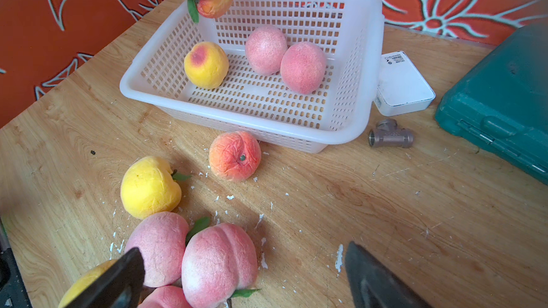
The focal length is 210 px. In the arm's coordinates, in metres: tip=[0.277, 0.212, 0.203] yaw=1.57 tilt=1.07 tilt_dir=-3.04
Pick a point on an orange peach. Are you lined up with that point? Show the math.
Orange peach: at (216, 5)
Going straight down, the gripper lands at: (275, 278)
Gap right in the image ≈ -0.051 m
Gap up in the image ≈ 0.302 m
Image right, in the arm's axes = (cos(yaw), sin(yaw)) = (cos(1.57), sin(1.57)) = (0.001, 1.000)
Image up, in the arm's axes = (-sin(yaw), cos(yaw)) = (-1.000, 0.001)
Move = gap right * image right + gap up * image up = -0.051 * (0.001, 1.000) + 0.302 * (-1.000, 0.001) = (-0.302, -0.051) m
Target = tip + move = (0.277, 0.212) + (-0.302, -0.051) = (-0.025, 0.161) m
Distance to move = sqrt((-0.302)^2 + (-0.051)^2) = 0.306 m
Lined up (within 0.02 m)? 0.306 >= 0.02, so no
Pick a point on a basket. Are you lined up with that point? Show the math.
Basket: at (237, 116)
Going straight down, the gripper lands at: (275, 278)
Gap right in the image ≈ -0.026 m
Gap up in the image ≈ 0.147 m
Image right, in the arm's axes = (cos(yaw), sin(yaw)) = (cos(1.57), sin(1.57)) = (0.001, 1.000)
Image up, in the arm's axes = (-sin(yaw), cos(yaw)) = (-1.000, 0.001)
Move = gap right * image right + gap up * image up = -0.026 * (0.001, 1.000) + 0.147 * (-1.000, 0.001) = (-0.147, -0.026) m
Target = tip + move = (0.277, 0.212) + (-0.147, -0.026) = (0.130, 0.186) m
Distance to move = sqrt((-0.147)^2 + (-0.026)^2) = 0.149 m
Lined up (within 0.02 m)? 0.149 >= 0.02, so no
